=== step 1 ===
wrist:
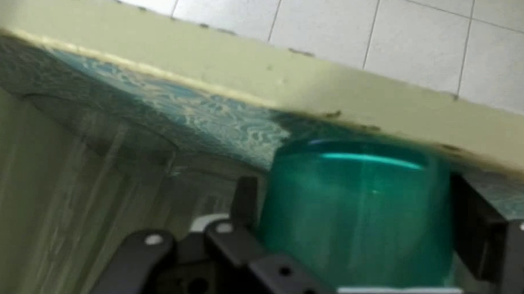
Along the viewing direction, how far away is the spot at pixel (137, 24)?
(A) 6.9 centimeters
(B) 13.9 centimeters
(B)
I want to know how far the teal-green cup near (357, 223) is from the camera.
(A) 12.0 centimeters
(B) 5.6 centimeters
(A)
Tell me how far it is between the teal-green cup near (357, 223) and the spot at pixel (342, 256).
1.0 centimeters
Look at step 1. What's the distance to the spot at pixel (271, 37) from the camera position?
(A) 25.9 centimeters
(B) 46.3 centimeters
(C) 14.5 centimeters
(B)
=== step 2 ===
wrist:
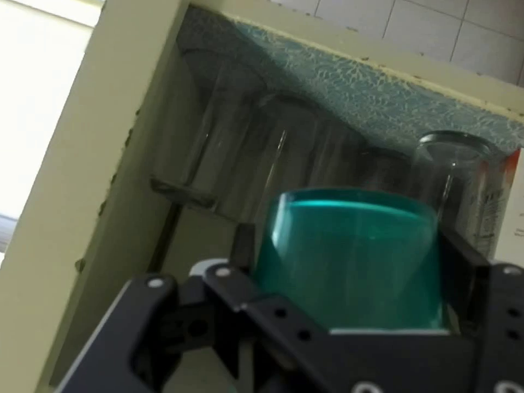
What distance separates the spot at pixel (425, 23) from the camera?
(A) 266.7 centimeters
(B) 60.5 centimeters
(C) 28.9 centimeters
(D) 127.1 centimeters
(B)
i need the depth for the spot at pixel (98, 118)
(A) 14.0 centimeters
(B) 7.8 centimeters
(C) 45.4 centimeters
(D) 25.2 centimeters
(D)
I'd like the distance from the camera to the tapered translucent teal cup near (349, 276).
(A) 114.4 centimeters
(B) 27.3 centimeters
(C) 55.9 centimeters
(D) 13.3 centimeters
(D)
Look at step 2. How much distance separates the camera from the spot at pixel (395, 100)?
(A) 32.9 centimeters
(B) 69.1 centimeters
(A)
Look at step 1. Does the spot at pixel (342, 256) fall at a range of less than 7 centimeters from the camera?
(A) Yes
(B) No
(B)
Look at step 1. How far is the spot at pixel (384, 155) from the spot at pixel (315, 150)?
2.2 centimeters
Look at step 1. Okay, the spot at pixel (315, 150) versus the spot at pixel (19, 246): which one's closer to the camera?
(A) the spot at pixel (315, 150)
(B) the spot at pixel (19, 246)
(A)
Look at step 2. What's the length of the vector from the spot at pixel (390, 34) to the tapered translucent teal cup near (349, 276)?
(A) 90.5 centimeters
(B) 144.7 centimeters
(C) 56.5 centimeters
(C)
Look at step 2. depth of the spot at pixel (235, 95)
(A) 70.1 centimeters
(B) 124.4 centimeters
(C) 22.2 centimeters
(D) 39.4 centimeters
(D)
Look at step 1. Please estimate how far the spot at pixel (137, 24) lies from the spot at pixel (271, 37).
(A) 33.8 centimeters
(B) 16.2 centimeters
(A)
